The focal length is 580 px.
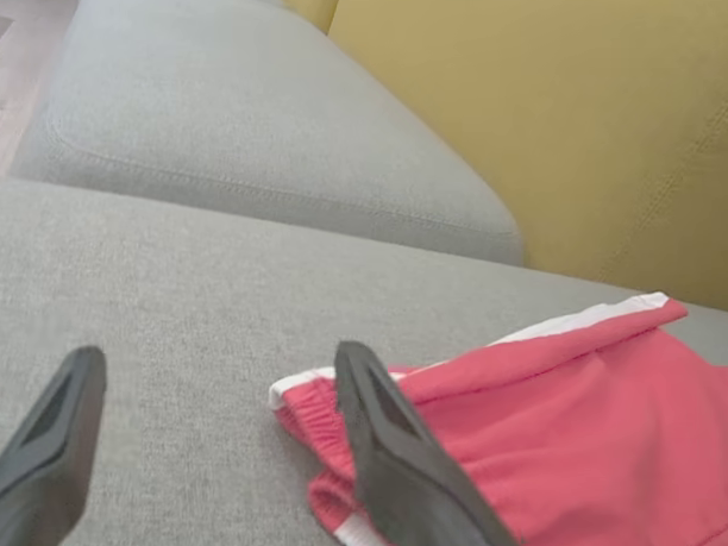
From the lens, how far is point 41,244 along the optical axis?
10.92 inches

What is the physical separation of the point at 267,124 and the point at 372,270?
0.300 meters

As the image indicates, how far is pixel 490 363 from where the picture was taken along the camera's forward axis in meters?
0.264

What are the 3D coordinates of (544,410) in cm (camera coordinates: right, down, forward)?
(7.1, 5.6, 25.6)

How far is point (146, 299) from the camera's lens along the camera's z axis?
267 millimetres

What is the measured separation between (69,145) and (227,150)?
15.0cm

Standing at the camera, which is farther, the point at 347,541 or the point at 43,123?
the point at 43,123

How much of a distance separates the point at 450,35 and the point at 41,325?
3.074 ft

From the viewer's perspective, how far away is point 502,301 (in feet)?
1.358

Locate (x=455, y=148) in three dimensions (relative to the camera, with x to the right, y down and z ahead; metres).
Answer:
(0.131, -0.187, 0.951)

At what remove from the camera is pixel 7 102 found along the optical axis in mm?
1306

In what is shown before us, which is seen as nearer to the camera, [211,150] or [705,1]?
[211,150]

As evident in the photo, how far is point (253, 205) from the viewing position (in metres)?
0.555

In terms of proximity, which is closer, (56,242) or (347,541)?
(347,541)

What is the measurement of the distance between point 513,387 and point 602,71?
1.885 feet

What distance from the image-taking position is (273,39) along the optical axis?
39.19 inches

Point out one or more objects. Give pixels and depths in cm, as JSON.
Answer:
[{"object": "grey sofa seat", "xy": [217, 110], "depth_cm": 61.0}]

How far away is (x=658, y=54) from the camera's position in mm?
680
